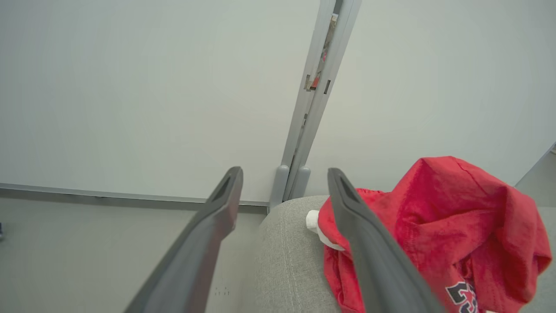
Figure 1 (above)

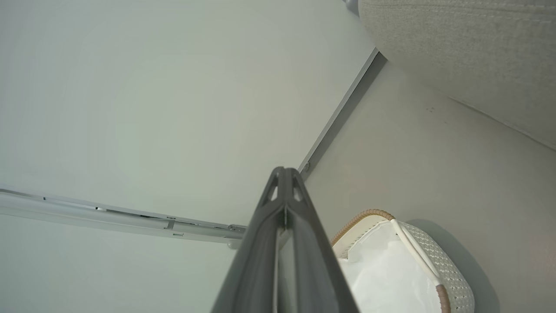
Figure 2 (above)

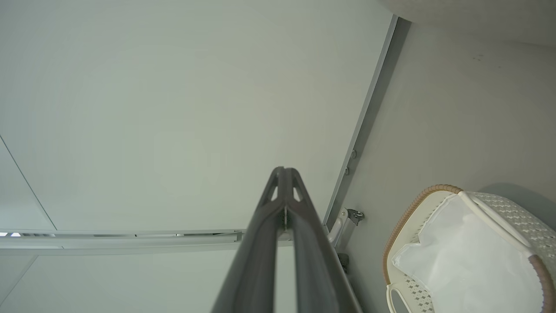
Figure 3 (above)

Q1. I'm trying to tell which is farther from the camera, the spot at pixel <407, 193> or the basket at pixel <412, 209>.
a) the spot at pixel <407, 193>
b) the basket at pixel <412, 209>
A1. a

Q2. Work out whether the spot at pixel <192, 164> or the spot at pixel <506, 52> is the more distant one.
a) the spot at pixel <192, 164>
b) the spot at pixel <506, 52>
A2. a

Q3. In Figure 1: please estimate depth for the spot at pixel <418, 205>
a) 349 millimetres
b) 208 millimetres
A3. b

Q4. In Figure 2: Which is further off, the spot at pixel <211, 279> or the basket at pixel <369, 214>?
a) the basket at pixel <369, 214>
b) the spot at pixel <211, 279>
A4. b

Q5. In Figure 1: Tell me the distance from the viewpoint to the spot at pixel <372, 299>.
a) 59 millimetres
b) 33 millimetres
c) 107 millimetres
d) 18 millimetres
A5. a

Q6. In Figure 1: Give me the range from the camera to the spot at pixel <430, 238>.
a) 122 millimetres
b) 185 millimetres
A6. b

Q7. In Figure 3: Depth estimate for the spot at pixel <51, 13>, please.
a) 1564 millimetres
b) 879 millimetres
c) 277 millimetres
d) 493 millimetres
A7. d

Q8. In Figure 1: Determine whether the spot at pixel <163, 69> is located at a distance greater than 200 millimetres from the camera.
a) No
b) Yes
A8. b

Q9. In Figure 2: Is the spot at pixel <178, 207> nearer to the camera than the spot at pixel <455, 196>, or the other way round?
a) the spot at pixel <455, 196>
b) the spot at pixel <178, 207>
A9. a

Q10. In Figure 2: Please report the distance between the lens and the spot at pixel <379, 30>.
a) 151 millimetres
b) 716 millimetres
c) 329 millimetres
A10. c

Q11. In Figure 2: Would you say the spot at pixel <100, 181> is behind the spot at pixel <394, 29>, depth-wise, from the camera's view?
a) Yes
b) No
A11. a

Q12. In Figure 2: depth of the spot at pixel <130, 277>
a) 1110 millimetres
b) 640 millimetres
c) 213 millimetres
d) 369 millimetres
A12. b

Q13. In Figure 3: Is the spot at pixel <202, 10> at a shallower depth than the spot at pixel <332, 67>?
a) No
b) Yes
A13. b

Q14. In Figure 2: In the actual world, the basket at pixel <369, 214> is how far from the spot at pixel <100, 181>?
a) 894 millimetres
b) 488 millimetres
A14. a

